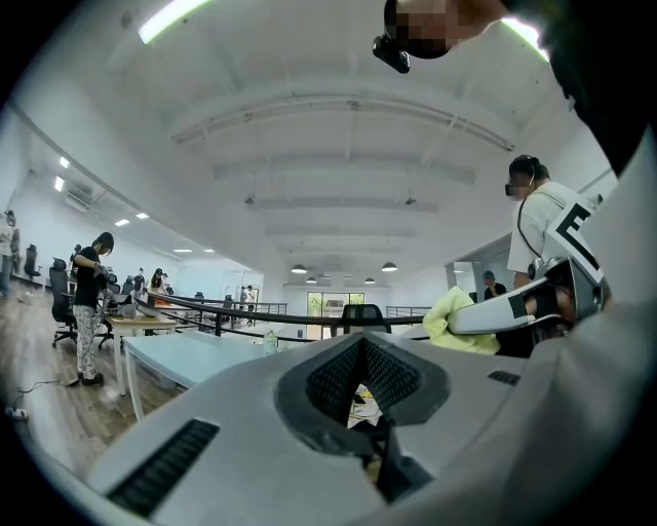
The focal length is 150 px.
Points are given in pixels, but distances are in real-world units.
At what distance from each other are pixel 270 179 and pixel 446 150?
370.3 centimetres

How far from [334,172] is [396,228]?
3088 mm

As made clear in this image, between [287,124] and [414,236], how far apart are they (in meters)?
5.187

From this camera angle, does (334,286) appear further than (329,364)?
Yes

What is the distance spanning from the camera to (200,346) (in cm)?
84.4

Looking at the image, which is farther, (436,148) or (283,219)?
(283,219)

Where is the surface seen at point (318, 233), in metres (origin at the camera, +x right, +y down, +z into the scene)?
(-0.222, -0.859, 5.235)

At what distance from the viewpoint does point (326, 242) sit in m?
5.897

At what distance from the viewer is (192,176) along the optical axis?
7.111ft

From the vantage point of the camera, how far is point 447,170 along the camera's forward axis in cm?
257.8

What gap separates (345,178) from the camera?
10.549 feet

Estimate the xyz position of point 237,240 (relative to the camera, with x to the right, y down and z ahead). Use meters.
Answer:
(-2.500, -0.506, 4.041)

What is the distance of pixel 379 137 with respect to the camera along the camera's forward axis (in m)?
2.156

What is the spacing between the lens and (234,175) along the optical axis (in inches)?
114.53

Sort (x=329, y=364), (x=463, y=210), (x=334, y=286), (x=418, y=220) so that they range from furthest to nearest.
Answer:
(x=334, y=286) > (x=418, y=220) > (x=463, y=210) > (x=329, y=364)

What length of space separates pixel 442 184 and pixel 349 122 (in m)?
2.718

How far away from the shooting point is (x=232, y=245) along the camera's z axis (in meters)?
3.856
